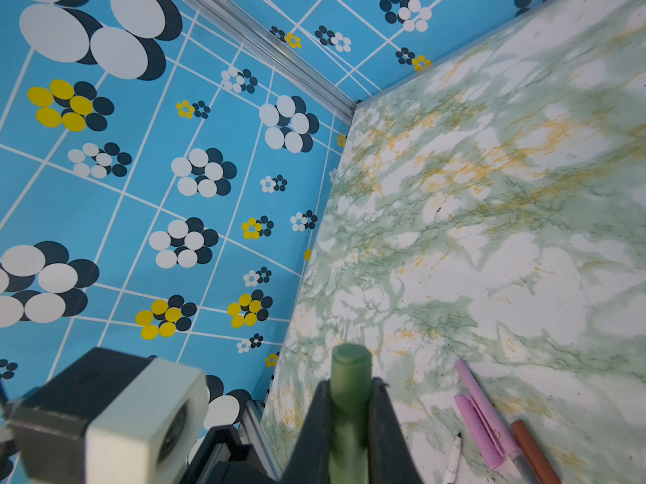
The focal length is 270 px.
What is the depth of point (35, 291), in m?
0.445
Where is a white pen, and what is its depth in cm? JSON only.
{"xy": [449, 467], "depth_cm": 26.3}
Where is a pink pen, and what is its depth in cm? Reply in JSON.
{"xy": [496, 442], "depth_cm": 24.2}
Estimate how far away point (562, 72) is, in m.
0.301
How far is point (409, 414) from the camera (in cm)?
32.1
